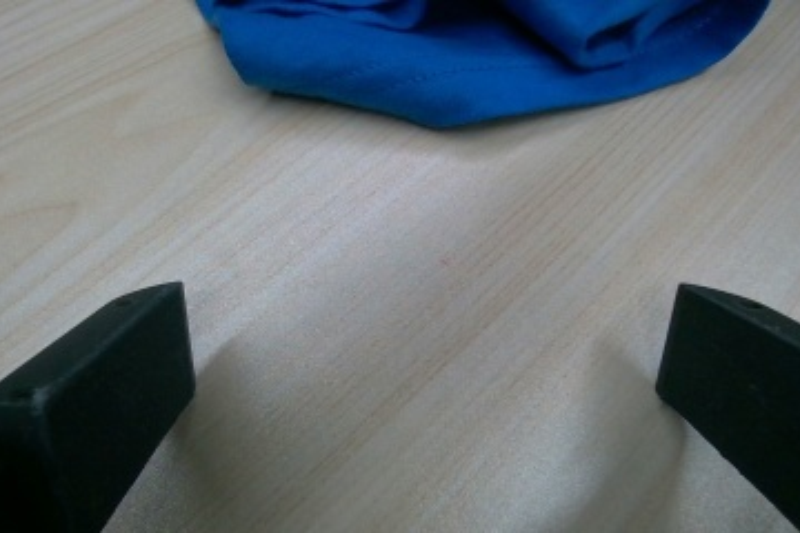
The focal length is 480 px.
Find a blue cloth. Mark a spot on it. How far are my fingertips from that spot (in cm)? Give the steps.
Where the fingertips would meet: at (423, 298), depth ≈ 11.4 cm
Blue cloth: at (445, 63), depth ≈ 12.1 cm
Forward = object depth - fingertip depth = 12.1 - 11.4 = 0.7 cm
Right of the fingertips ≈ 0.6 cm
Down from the fingertips ≈ -5.9 cm
Straight-line distance = √(forward² + right² + down²) = √(0.7² + 0.6² + (-5.9)²) = 6.0 cm
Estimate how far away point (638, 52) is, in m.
0.132
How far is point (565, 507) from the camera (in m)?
0.088
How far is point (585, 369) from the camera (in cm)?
9.9
